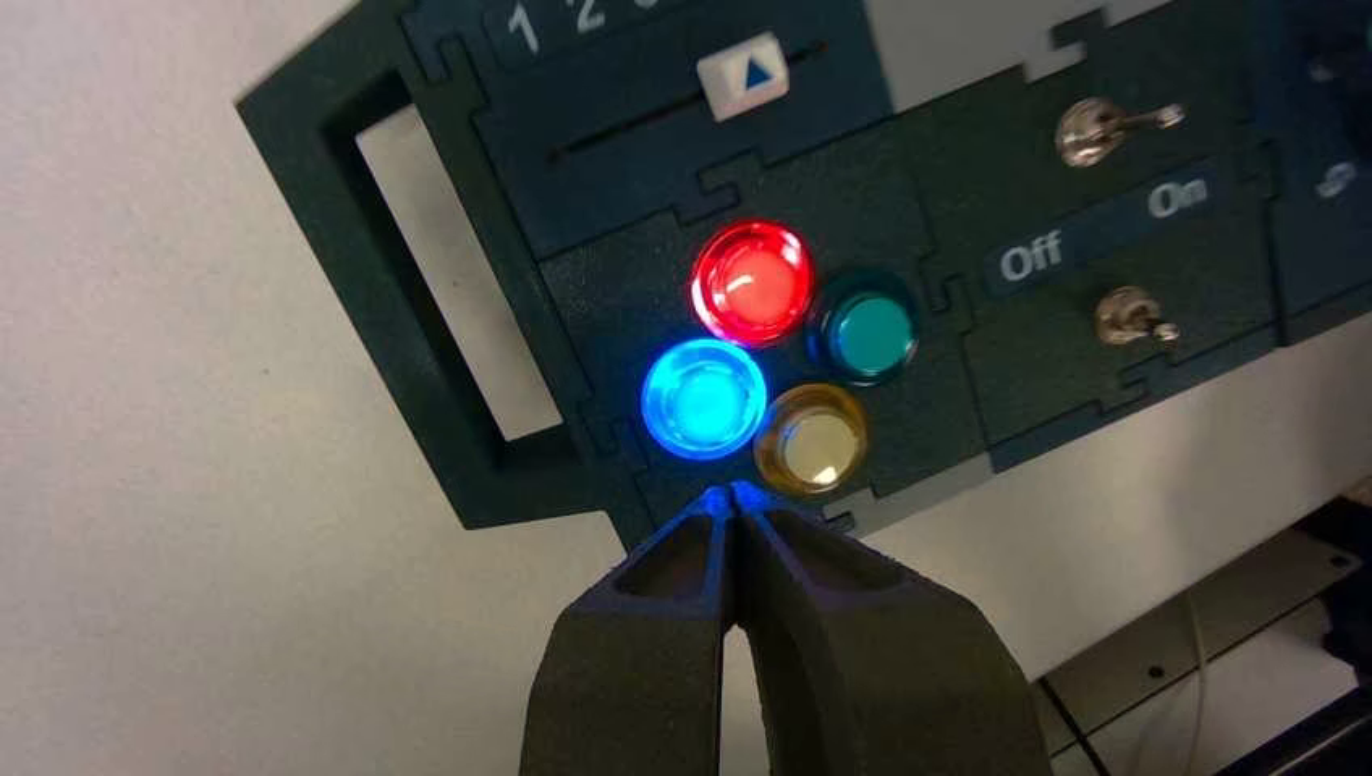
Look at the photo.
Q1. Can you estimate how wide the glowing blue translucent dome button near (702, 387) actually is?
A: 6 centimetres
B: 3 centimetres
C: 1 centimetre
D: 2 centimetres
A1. B

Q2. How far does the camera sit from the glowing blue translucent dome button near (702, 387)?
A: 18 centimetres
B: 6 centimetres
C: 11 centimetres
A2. A

